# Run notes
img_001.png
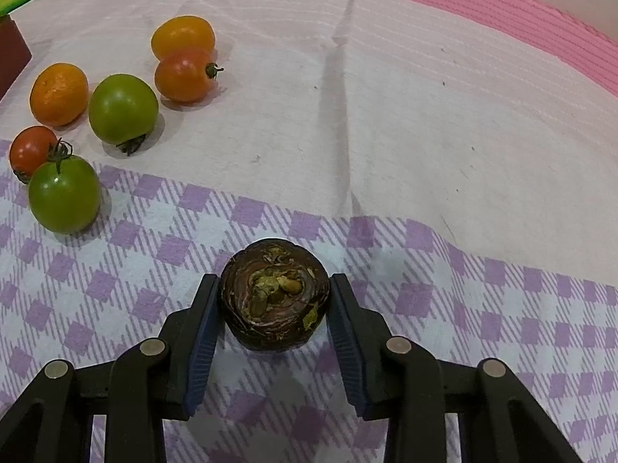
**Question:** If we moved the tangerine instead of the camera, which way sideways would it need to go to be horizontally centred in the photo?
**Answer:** right

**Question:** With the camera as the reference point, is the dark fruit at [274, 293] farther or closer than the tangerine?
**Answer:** closer

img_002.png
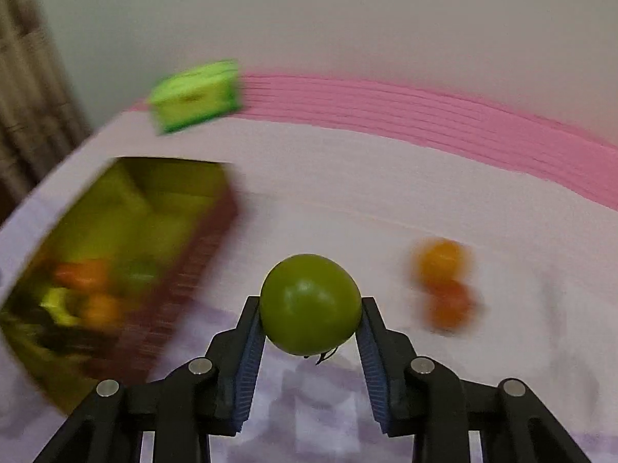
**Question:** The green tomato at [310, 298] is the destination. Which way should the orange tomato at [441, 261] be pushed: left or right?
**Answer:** left

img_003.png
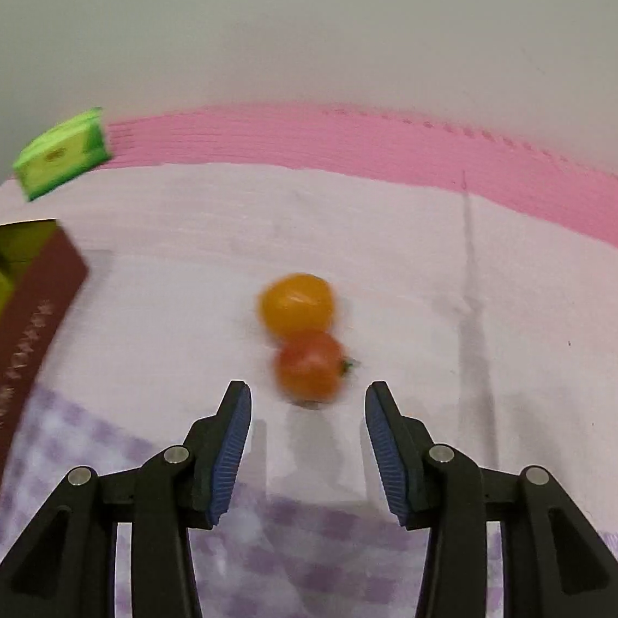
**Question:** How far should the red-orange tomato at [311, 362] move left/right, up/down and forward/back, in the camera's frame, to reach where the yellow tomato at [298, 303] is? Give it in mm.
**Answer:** left: 5 mm; up: 25 mm; forward: 17 mm

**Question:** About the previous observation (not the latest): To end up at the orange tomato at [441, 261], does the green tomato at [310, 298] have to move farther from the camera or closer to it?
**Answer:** farther

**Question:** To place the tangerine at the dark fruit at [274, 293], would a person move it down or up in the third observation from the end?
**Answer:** down

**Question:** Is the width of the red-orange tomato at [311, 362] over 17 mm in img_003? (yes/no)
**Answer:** yes

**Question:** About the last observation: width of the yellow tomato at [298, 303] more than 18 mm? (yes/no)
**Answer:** yes

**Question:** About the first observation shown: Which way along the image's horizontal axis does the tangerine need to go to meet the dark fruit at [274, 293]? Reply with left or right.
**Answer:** right

